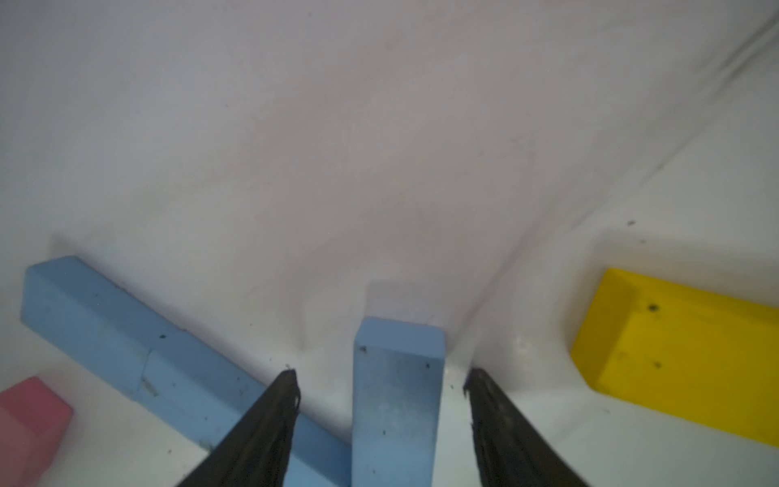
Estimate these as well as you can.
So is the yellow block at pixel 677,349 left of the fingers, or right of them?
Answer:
Right.
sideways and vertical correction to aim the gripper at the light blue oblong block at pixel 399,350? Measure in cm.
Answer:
0.5 cm right / 1.9 cm up.
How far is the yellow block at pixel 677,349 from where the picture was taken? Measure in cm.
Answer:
About 7.0 cm.
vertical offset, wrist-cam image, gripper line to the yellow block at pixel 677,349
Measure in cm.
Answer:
3.1 cm up.
